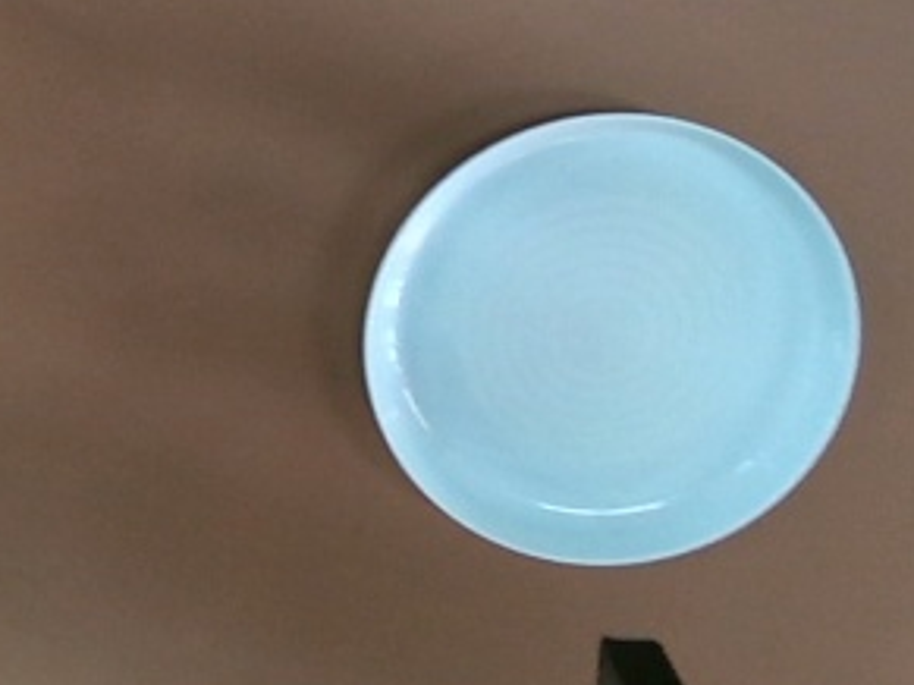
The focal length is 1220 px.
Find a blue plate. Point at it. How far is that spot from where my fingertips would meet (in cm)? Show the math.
Where the fingertips would meet: at (251, 664), depth ~ 16.4 cm
Blue plate: at (614, 318), depth ~ 47.2 cm
Forward = object depth - fingertip depth = 47.2 - 16.4 = 30.8 cm
Right of the fingertips ~ 12.0 cm
Down from the fingertips ~ -2.2 cm
Distance = sqrt(forward**2 + right**2 + down**2) = sqrt(30.8**2 + 12.0**2 + (-2.2)**2) = 33.1 cm
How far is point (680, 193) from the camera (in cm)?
45.6
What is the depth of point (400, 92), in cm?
45.5
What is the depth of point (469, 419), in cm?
48.5
